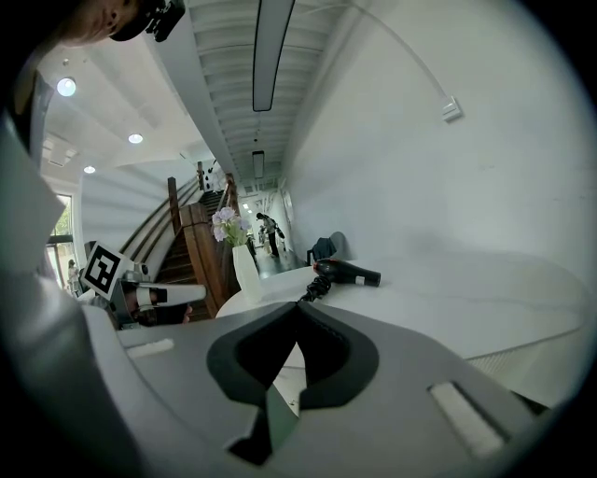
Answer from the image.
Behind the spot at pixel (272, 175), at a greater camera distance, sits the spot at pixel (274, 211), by 3.8 ft.
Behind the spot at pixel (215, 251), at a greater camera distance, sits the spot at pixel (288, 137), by 4.2 ft.
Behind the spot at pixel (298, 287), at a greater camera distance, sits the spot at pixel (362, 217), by 1.8 ft.
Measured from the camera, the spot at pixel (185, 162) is 11.8 ft away.
